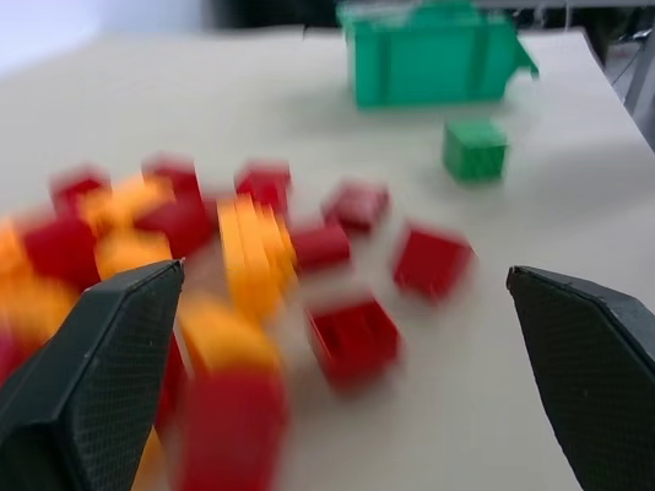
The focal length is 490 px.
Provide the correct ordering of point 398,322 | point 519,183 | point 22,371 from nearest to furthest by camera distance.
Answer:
point 22,371, point 398,322, point 519,183

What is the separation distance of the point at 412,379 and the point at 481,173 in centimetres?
18.7

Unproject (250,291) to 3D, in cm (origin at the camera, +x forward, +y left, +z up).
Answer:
(21.3, 3.4, -2.0)

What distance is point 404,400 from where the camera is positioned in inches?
7.22

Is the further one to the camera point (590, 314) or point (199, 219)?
point (199, 219)

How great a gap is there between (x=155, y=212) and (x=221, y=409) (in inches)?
5.38

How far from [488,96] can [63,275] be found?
0.39m

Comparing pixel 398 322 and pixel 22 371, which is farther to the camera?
pixel 398 322

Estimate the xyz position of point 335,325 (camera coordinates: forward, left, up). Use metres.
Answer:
(0.195, -0.003, -0.032)

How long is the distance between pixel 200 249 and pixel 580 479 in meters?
0.23

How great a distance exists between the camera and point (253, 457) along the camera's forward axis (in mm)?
146

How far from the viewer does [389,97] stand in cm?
45.9

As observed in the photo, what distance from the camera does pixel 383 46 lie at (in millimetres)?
427

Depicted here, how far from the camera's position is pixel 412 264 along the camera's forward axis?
231 mm

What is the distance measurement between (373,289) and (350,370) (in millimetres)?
67

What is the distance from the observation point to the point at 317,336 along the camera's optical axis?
18.7 cm

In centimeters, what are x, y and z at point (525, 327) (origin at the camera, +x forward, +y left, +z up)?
(9.8, -4.0, -1.7)

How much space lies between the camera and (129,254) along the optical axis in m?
0.22

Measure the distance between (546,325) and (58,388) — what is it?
8.0cm

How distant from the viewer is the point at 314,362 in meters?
0.20

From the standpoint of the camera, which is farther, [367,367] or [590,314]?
[367,367]

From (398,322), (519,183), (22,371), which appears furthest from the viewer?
(519,183)

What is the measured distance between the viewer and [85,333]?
66mm
